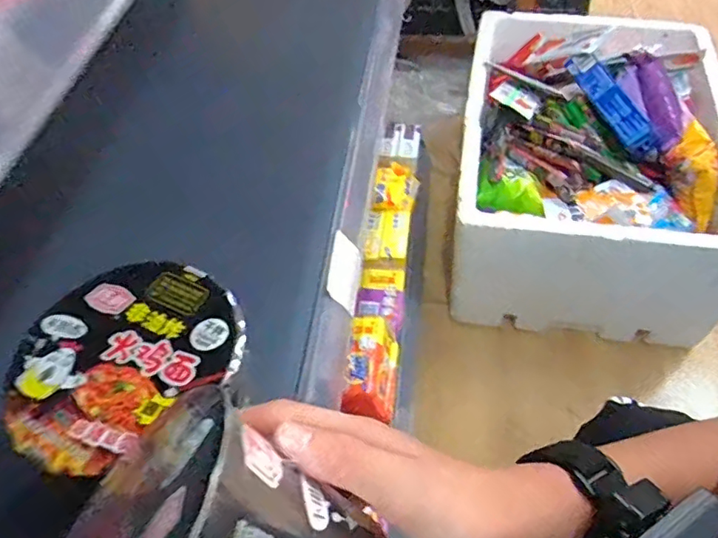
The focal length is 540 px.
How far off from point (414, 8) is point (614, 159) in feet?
2.196

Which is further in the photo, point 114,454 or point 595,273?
point 595,273

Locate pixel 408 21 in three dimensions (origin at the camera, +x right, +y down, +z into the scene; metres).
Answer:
(0.122, -0.598, 1.305)

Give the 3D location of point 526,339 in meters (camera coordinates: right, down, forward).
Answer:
(0.306, 0.129, 0.967)

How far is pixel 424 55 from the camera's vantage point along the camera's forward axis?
1.332 m

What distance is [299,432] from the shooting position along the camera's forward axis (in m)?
0.233

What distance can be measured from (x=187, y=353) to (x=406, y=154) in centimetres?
70.8

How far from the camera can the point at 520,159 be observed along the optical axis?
88.5 centimetres

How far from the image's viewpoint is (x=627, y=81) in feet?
2.920

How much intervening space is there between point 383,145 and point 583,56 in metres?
0.376

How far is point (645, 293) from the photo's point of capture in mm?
825

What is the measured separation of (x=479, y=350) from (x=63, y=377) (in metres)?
0.776

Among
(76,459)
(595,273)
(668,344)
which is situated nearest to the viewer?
(76,459)

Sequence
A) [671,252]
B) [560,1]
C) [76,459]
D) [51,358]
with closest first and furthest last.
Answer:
1. [76,459]
2. [51,358]
3. [671,252]
4. [560,1]

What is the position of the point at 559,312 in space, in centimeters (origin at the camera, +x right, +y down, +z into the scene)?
(34.9, 7.5, 91.8)

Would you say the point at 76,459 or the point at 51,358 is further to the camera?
the point at 51,358

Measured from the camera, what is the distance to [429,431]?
1.048m

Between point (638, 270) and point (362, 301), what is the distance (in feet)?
1.363

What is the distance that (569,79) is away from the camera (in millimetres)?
969

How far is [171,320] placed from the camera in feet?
1.129

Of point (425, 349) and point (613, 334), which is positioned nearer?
point (613, 334)

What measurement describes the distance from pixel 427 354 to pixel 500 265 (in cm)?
25.6

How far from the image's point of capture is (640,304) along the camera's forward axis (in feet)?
2.790
